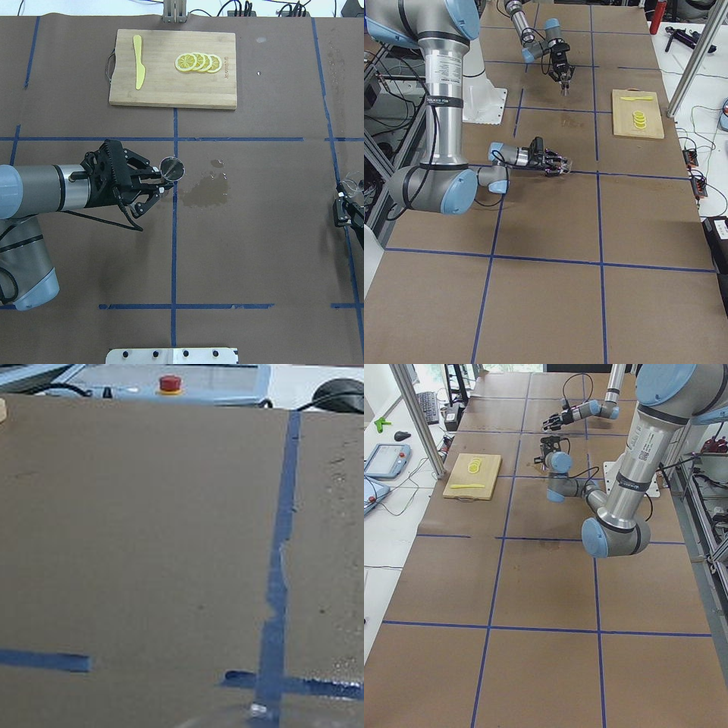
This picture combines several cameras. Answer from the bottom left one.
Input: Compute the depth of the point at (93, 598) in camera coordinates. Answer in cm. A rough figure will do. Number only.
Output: 36
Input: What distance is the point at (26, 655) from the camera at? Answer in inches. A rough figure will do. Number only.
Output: 12
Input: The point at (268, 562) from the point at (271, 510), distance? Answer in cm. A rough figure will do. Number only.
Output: 7
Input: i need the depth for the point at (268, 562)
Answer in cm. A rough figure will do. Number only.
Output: 39
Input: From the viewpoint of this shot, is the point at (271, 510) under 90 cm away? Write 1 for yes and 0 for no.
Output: 1
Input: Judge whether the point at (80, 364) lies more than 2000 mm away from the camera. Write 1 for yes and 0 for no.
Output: 0
